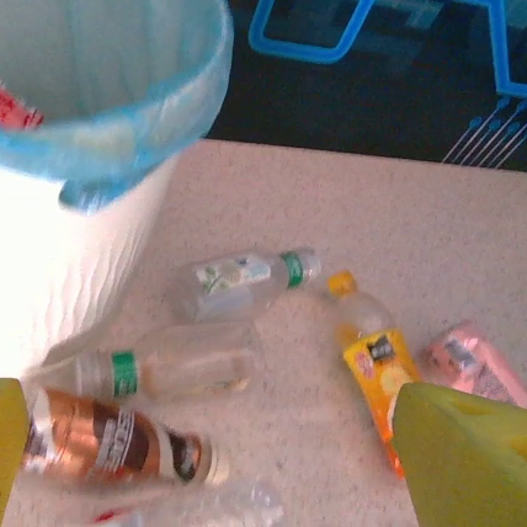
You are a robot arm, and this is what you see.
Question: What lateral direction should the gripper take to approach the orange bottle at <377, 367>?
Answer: right

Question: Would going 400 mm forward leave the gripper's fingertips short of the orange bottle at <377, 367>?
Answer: no

